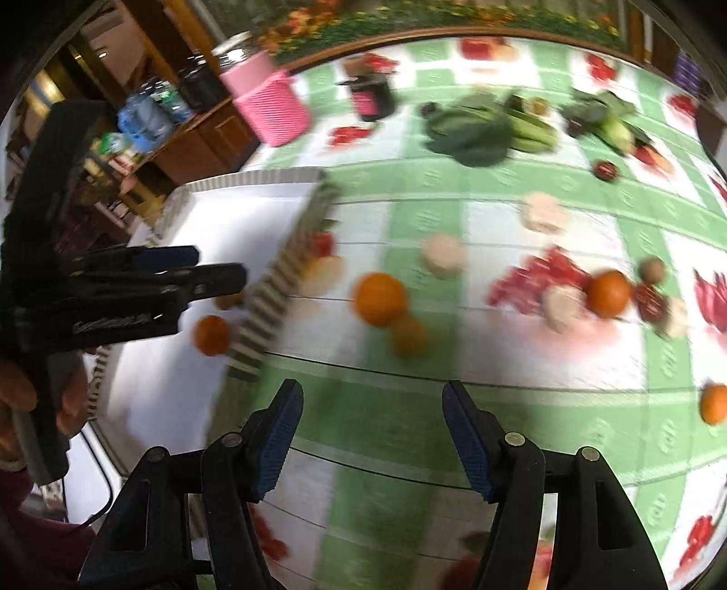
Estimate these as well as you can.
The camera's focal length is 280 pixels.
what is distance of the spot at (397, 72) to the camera 31.9 centimetres
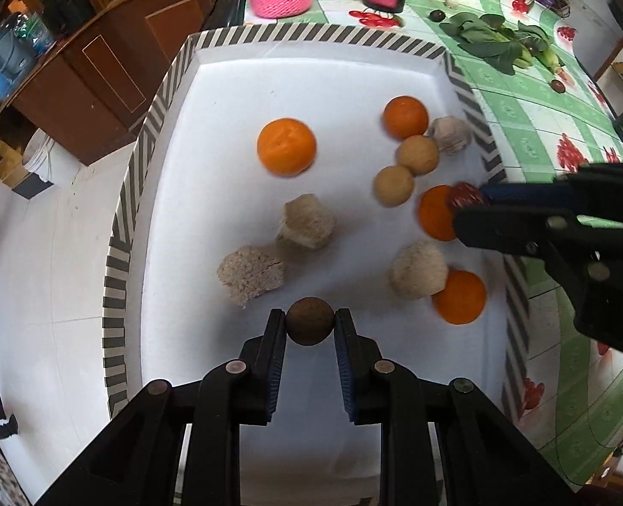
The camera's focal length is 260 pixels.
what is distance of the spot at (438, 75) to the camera 17.9 centimetres
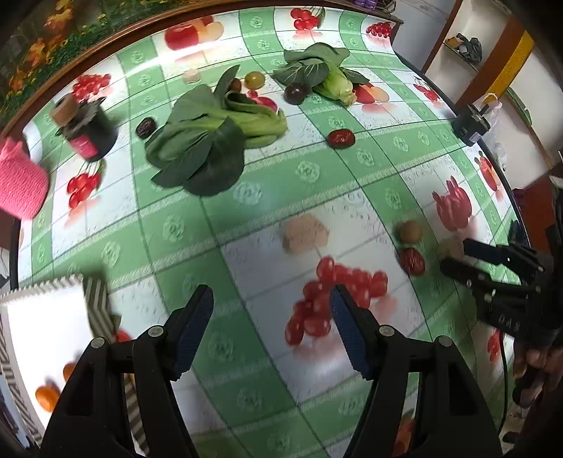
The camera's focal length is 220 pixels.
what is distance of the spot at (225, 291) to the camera 15.2 centimetres
